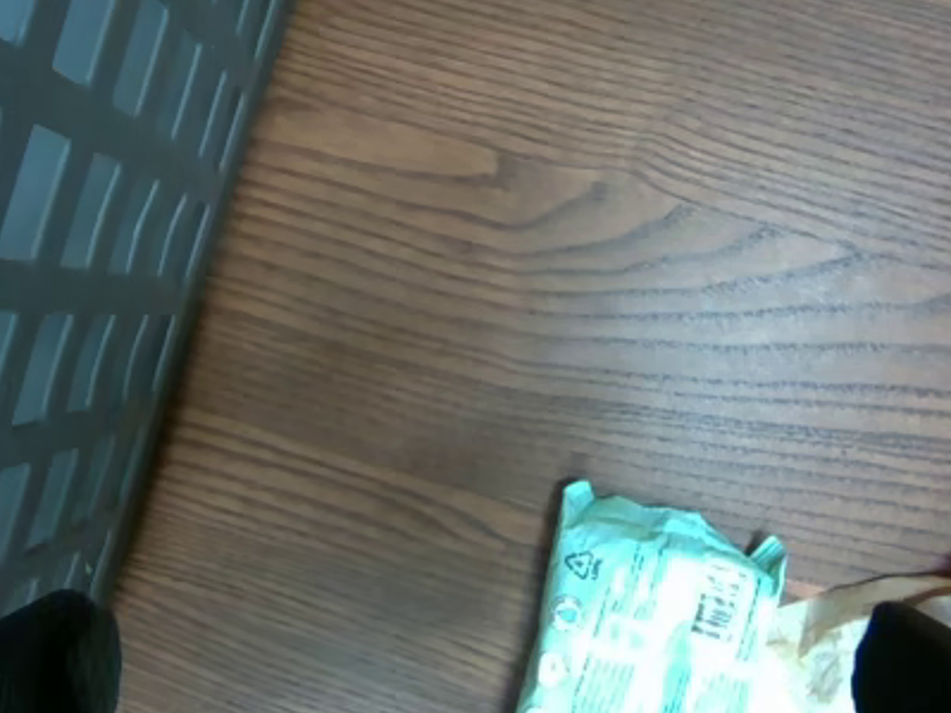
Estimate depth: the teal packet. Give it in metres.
Roughly 0.257 metres

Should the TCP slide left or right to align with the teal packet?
Right

